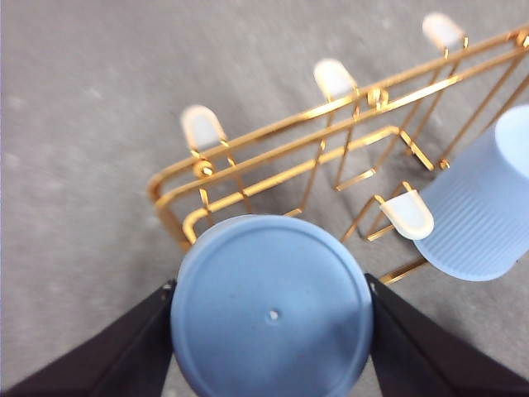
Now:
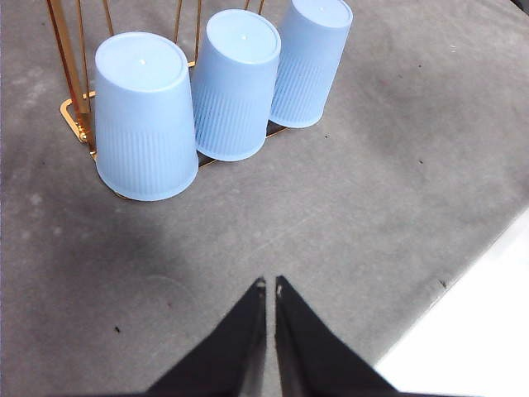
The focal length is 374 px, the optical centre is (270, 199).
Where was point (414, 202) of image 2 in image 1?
out of view
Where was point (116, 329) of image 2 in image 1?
out of view
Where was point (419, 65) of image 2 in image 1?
out of view
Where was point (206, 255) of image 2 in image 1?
out of view
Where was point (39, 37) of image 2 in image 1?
[169, 132]
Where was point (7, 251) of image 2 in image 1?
out of view
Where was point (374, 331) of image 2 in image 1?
out of view
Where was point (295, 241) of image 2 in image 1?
out of view
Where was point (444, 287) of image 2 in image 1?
out of view
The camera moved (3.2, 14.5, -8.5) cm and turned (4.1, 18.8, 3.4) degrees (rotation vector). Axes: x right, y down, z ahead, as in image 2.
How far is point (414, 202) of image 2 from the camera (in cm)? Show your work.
Match in image 1: out of view, so can't triangulate
Depth by eye ≈ 44.4 cm
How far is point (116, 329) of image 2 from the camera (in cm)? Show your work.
Match in image 1: out of view, so can't triangulate
Depth by eye ≈ 30.0 cm
